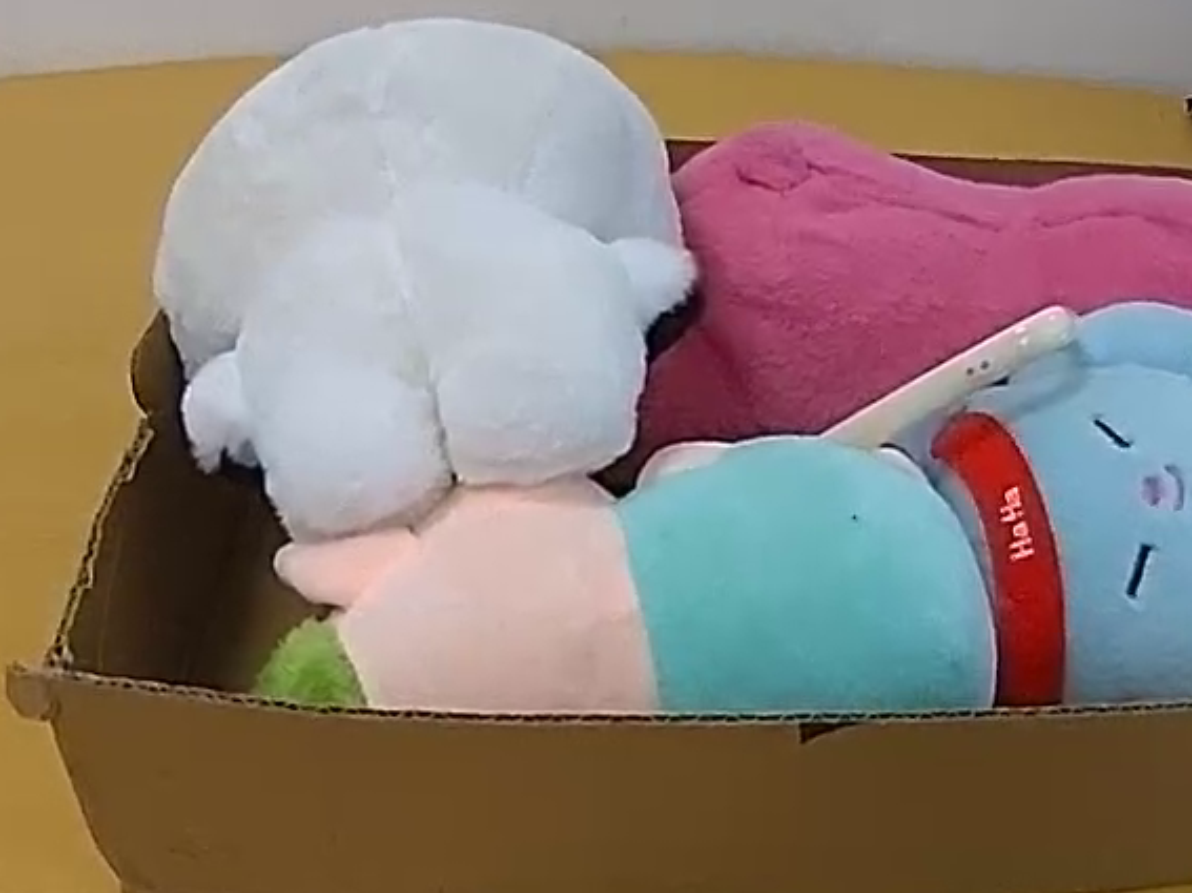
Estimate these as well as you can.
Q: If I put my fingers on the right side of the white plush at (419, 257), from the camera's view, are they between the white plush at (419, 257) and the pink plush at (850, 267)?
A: yes
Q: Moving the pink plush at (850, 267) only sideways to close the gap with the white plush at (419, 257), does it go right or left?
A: left
